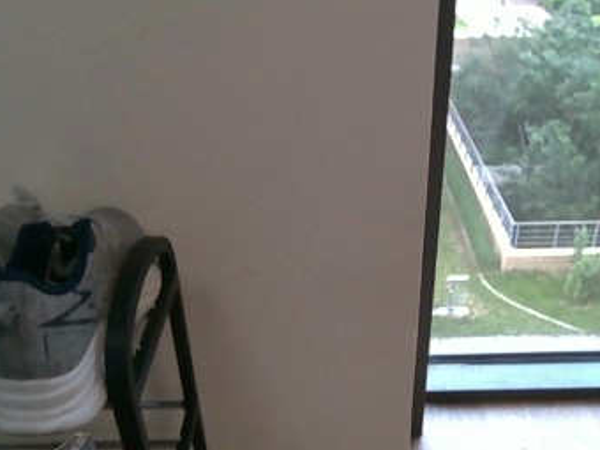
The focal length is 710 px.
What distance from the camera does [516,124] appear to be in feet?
3.150

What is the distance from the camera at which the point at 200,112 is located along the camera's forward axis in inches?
21.94

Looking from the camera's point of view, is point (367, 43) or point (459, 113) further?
point (459, 113)

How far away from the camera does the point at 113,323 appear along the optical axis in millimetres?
417

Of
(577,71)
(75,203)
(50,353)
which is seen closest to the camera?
(50,353)

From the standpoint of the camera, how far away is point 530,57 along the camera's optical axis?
2.995 feet

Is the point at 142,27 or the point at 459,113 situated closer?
the point at 142,27

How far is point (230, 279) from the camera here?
626 millimetres

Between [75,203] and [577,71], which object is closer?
[75,203]

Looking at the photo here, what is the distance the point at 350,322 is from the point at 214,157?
0.201 m

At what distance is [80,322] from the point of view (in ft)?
1.498

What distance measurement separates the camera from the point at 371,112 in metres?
0.560

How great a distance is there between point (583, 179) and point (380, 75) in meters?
0.575

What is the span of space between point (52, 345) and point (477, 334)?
841 millimetres

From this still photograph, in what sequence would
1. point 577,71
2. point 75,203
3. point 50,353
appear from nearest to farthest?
1. point 50,353
2. point 75,203
3. point 577,71

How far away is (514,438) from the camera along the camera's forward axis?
111.0 centimetres

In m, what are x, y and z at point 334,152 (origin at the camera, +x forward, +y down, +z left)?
(0.575, -0.057, -0.028)

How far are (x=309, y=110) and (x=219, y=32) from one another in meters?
0.087

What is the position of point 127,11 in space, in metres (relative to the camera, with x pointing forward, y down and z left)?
(0.526, -0.151, 0.122)

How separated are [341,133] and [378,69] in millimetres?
57

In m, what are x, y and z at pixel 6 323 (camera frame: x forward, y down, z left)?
(0.439, 0.062, 0.182)

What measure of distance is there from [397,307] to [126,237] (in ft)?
0.822

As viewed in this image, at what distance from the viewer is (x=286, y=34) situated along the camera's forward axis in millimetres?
532
